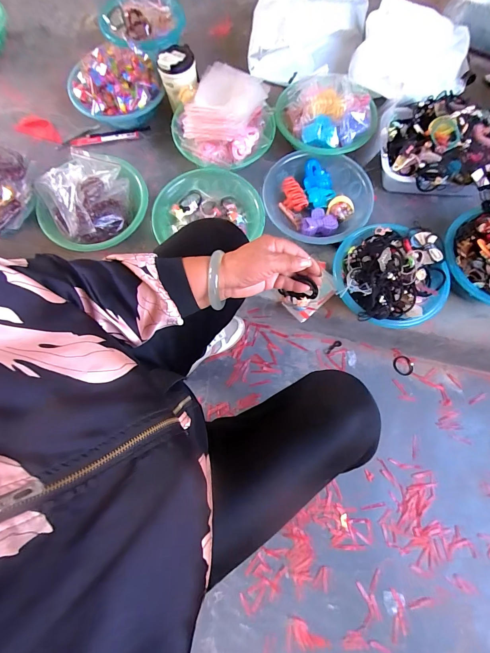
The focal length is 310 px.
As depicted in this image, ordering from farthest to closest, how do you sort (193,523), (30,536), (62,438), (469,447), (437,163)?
(469,447), (437,163), (193,523), (62,438), (30,536)

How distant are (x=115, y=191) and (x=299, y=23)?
642mm

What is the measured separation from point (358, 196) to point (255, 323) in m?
0.406

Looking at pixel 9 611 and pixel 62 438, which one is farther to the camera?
pixel 62 438

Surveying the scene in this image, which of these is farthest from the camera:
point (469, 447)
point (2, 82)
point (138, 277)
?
point (2, 82)

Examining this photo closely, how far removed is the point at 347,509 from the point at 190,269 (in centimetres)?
69.6

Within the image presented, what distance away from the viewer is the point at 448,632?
684 mm

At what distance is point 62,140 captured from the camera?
2.781ft

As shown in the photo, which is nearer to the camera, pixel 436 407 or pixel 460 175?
pixel 460 175

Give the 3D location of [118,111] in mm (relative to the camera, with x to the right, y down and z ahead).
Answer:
(-317, -539, 778)

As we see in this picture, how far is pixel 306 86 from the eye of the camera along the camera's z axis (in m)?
0.752

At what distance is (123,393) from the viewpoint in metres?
0.250

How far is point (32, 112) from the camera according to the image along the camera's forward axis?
920 mm

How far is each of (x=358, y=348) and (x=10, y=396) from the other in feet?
2.623

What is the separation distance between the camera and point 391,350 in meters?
0.847

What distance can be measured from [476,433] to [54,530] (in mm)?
955

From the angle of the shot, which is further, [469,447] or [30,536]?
[469,447]

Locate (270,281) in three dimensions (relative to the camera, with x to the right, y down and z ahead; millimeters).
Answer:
(35, -62, 427)

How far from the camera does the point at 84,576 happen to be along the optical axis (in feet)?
0.518

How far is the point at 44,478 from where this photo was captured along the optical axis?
0.187 m

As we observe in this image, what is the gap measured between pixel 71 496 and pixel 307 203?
0.707m

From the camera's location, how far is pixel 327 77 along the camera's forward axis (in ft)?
2.430

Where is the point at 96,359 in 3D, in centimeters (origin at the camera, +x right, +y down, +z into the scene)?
(-12.5, 2.8, 26.0)
